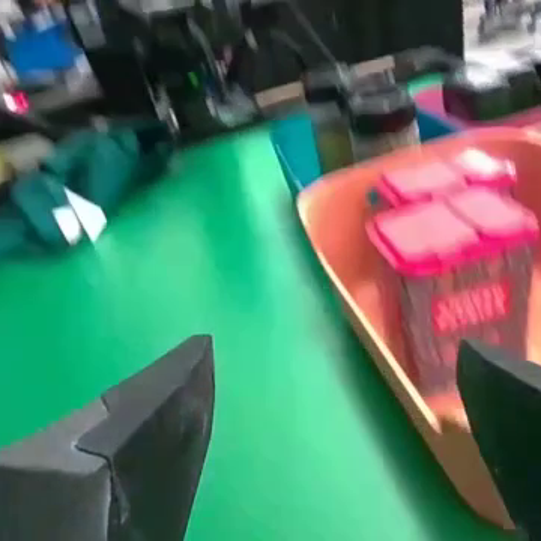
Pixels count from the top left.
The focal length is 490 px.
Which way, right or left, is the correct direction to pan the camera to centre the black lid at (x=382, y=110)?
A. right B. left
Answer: A
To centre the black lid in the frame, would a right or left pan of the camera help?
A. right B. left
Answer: A
